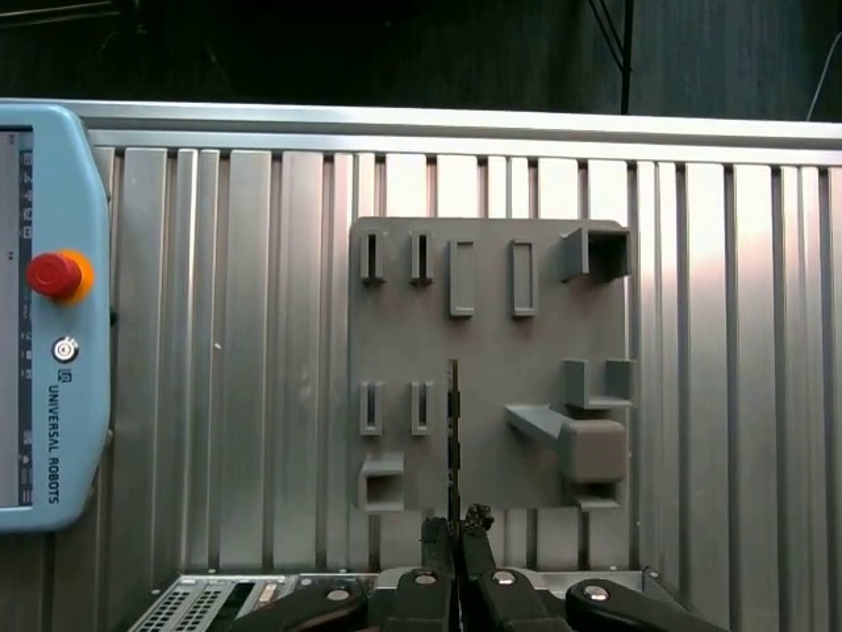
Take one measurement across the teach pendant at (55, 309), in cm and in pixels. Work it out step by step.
Actual size ≈ 29.0 cm
Endpoints: (55, 105), (55, 529)
Size in the image = 529 - 105 = 424 px
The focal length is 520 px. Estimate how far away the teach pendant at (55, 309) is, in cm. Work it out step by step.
Distance from the camera = focal length × actual size / size in the image = 520 × 29.0 / 424 = 35.6 cm
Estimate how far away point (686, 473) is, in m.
0.400
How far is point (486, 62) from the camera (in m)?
1.236
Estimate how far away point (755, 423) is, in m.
0.404
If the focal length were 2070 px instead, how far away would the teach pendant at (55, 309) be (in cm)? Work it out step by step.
Distance from the camera = focal length × actual size / size in the image = 2070 × 29.0 / 424 = 141.6 cm
